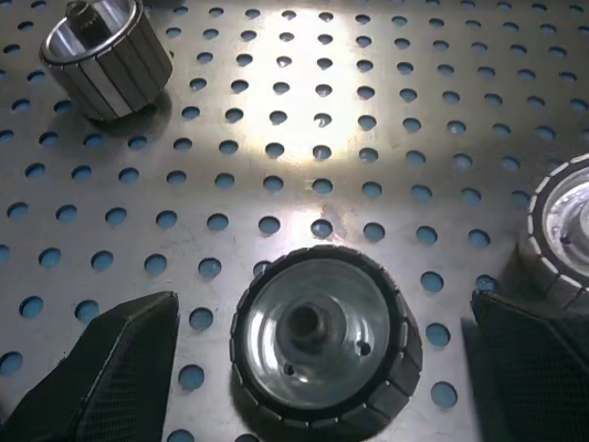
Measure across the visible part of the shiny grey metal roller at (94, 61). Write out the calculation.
Actual span ≈ 3.5 cm
Edges: (57, 80), (152, 32)
Span in pixels = √((152 − 57)² + (80 − 32)²) = 106 px
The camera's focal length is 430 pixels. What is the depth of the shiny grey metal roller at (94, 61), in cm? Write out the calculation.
Distance = focal length × actual span ÷ span in pixels = 430 × 3.5 ÷ 106 = 14.2 cm
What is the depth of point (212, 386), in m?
0.106
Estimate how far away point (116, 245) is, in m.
0.126
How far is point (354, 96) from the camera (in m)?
0.154
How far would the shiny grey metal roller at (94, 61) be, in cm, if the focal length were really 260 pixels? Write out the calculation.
Distance = focal length × actual span ÷ span in pixels = 260 × 3.5 ÷ 106 = 8.6 cm
